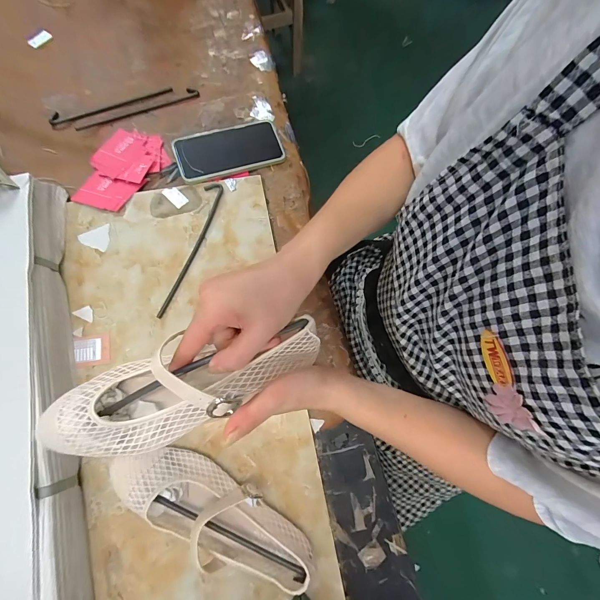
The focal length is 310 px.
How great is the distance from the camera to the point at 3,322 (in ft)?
1.336

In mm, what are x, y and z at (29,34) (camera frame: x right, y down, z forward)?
(-498, -490, 566)

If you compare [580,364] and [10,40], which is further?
[10,40]

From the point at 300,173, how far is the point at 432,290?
330mm

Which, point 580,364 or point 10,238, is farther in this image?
point 10,238

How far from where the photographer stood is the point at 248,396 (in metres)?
0.274

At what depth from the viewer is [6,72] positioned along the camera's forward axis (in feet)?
1.783

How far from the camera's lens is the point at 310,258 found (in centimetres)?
27.3

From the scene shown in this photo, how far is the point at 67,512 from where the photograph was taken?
0.334 metres

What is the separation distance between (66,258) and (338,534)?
51.1 centimetres

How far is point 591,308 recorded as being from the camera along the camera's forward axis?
0.529 ft

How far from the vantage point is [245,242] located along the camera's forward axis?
0.455 m

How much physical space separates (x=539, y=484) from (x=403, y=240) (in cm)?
22.8

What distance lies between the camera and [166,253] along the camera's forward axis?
17.46 inches

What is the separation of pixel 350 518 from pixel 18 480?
40.7cm

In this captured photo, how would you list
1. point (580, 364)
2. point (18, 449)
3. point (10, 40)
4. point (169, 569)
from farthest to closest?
point (10, 40) > point (18, 449) > point (169, 569) > point (580, 364)

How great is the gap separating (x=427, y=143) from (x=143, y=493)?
46.6cm

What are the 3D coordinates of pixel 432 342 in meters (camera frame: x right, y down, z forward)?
(0.121, 0.039, 0.282)

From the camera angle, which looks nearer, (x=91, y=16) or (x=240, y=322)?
(x=240, y=322)

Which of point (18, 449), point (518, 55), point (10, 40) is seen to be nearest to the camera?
point (518, 55)

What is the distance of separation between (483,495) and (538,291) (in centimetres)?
22.2

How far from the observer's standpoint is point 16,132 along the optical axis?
20.01 inches

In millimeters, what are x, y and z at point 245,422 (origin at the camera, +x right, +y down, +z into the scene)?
(-41, 93, 233)
